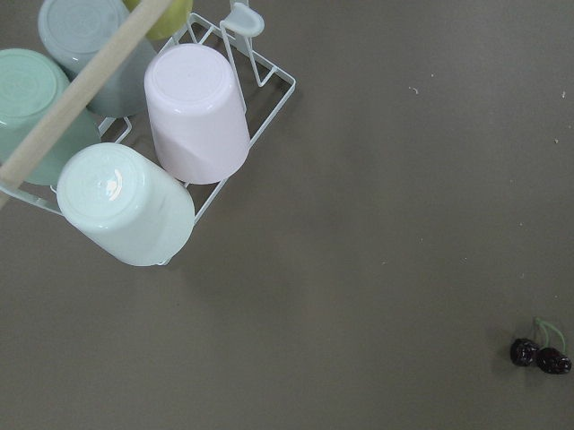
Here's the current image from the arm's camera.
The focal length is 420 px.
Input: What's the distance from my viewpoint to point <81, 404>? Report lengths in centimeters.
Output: 37.4 cm
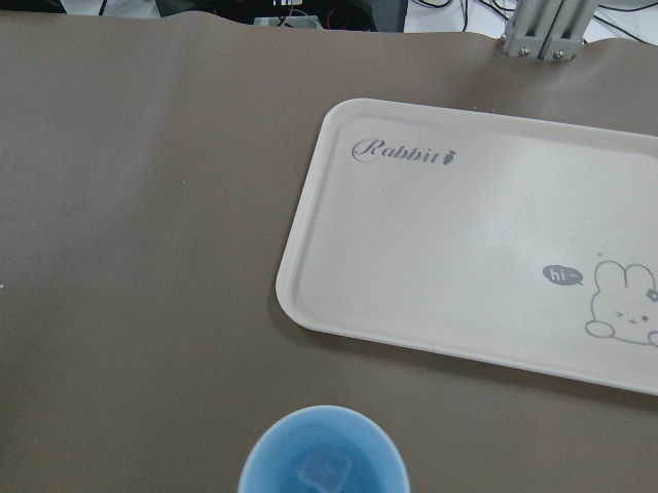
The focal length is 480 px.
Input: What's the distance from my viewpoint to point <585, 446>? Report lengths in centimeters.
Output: 29.2 cm
